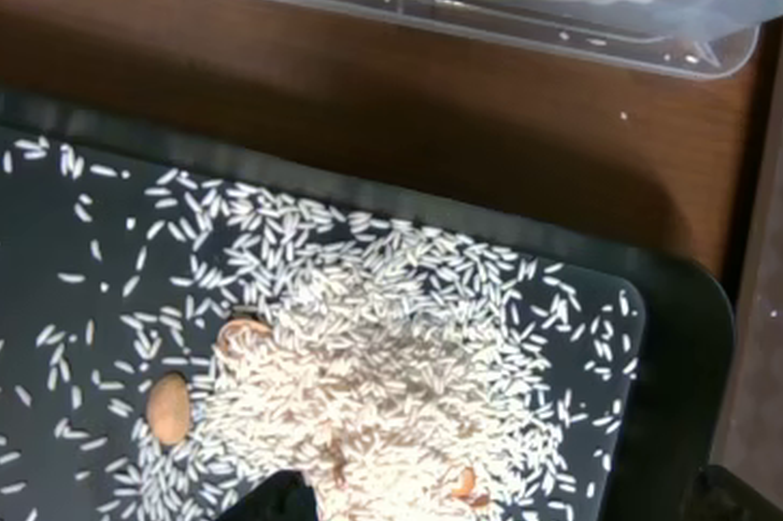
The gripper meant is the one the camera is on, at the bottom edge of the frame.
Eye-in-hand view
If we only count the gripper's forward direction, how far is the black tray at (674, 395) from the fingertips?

Around 12.0 cm to go.

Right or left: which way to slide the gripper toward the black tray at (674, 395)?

Right.

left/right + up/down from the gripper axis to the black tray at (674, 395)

It's 6.2 cm right and 7.3 cm down.

